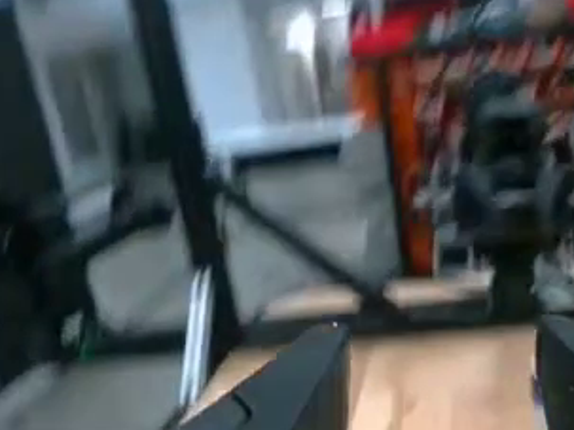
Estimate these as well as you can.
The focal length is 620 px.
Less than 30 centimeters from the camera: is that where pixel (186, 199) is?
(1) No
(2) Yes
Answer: (1)
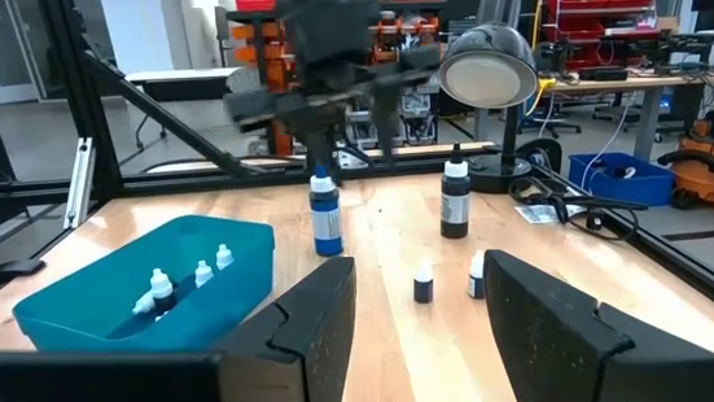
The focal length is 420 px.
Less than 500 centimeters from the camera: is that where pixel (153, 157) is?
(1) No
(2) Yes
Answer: (2)
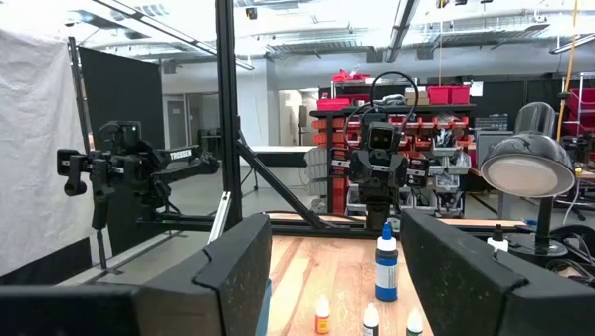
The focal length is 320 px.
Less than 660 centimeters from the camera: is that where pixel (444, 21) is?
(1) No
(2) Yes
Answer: (2)
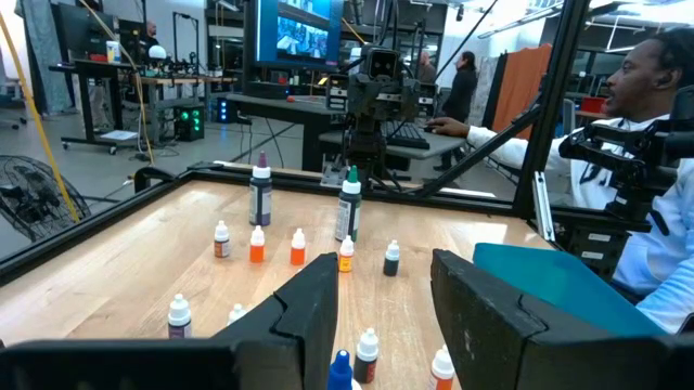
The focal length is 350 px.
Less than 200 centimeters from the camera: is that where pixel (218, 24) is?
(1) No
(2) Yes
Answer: (1)
